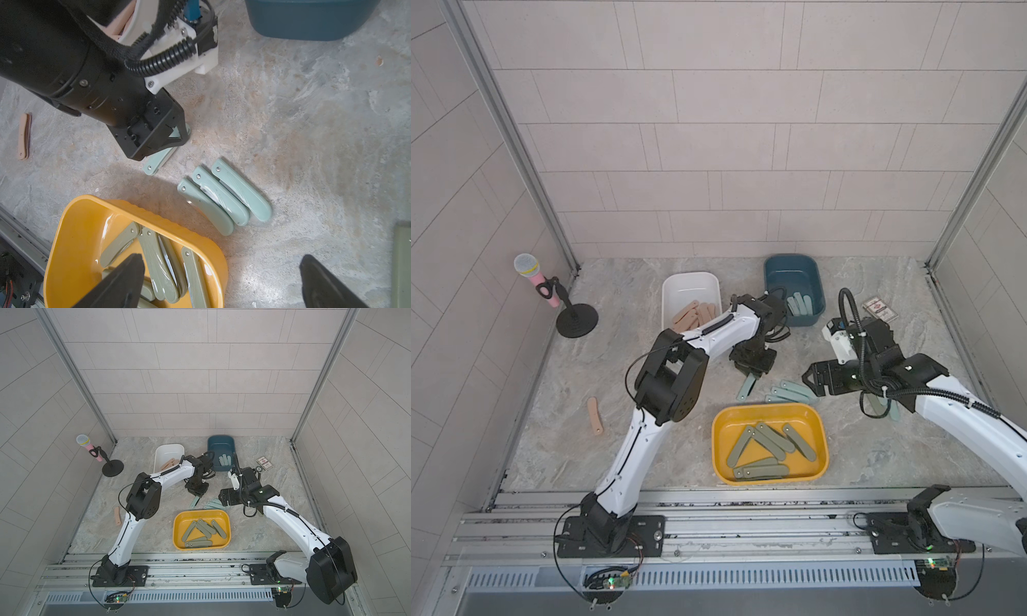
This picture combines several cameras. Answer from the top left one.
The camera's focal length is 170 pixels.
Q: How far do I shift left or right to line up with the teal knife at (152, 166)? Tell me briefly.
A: Maybe 11.2 centimetres left.
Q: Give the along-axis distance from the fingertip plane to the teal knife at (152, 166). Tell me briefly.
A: 18.4 centimetres ahead.
